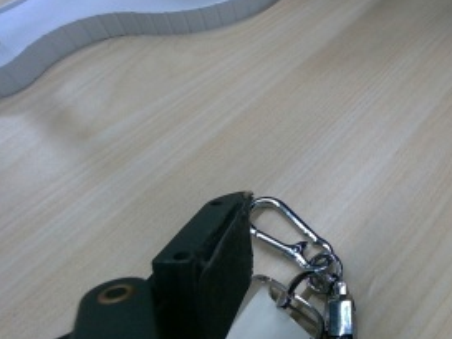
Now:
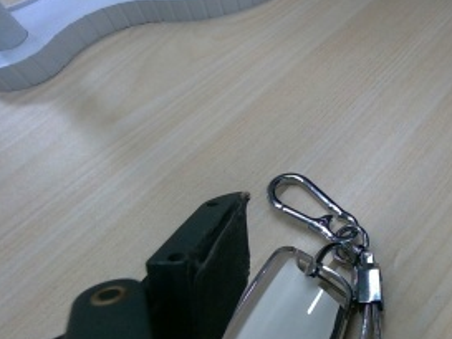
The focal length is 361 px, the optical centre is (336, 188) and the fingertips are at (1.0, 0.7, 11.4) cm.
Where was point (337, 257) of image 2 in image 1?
[310, 286]
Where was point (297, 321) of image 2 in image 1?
out of view
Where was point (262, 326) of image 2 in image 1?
out of view
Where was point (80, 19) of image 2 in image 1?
[55, 29]
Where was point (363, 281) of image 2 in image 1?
[334, 314]
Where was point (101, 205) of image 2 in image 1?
[70, 226]
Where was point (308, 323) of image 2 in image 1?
out of view
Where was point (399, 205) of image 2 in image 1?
[376, 232]
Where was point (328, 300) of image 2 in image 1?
[299, 331]
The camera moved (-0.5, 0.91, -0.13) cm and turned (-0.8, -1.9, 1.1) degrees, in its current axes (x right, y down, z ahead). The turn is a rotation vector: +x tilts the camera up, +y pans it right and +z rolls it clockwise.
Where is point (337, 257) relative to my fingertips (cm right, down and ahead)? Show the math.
In image 1: (310, 286)
Lens distortion: small
Without the rotation = (310, 286) rotated by (0.8, 1.9, -1.1) degrees = (324, 281)
Shift in y = 281 − 257 = 24 px
Pixels from centre = 281 − 188 = 93 px
Depth = (focal length × move down − pixels from centre × move ahead) / shift = (361 × 0.91 − 93 × (-0.13)) / 24 = (328.51 − (-12.09)) / 24 = 340.6 / 24 = 14.2 cm
Right of the camera = (x − centre x) × depth / focal length = (337 − 336) × 14.2 / 361 = 0.0 cm
Down from the camera = (y − centre y) × depth / focal length = (257 − 188) × 14.2 / 361 = 2.7 cm
From the fingertips = (right, down, depth) − fingertips = (0.0, 2.7, 14.2) − (1.0, 0.7, 11.4) = (-1.0, 2.0, 2.8) cm
Between the fingers? no
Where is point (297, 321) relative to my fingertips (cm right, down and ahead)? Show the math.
In image 1: out of view, so can't triangulate
Estimated depth ≈ 12.7 cm
Right of the camera = (x − centre x) × depth / focal length = (297 − 336) × 12.7 / 361 = -1.4 cm
Down from the camera = (y − centre y) × depth / focal length = (321 − 188) × 12.7 / 361 = 4.7 cm
From the fingertips = (right, down, depth) − fingertips = (-1.4, 4.7, 12.7) − (1.0, 0.7, 11.4) = (-2.4, 4.0, 1.3) cm
Between the fingers? no
